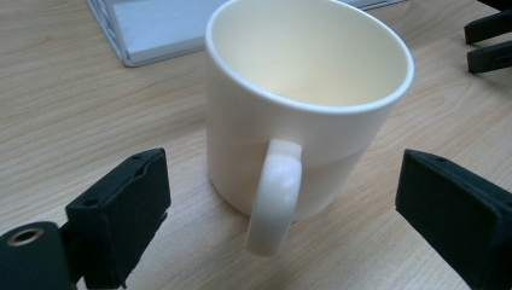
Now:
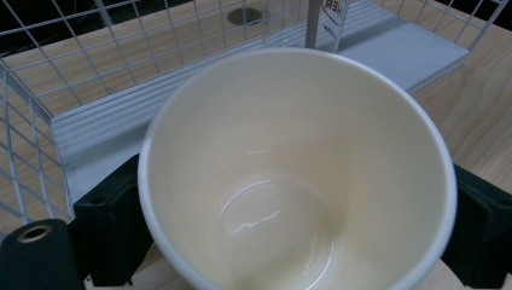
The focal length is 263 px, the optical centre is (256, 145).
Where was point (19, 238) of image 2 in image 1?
on the gripper
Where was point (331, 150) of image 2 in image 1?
out of view
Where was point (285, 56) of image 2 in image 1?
out of view
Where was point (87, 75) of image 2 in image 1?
out of view
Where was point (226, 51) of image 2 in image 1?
out of view
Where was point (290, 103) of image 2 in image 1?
out of view
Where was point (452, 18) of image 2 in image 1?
out of view
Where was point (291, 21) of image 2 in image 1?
out of view
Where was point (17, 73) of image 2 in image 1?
out of view
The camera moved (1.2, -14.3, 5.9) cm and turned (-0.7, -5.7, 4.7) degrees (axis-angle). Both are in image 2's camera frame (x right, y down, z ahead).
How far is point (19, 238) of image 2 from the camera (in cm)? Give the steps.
Match in image 1: it moves with the camera, so can't triangulate
Depth ≈ 5.5 cm
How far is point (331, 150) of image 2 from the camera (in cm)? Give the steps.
Match in image 1: out of view, so can't triangulate
Depth ≈ 11.2 cm
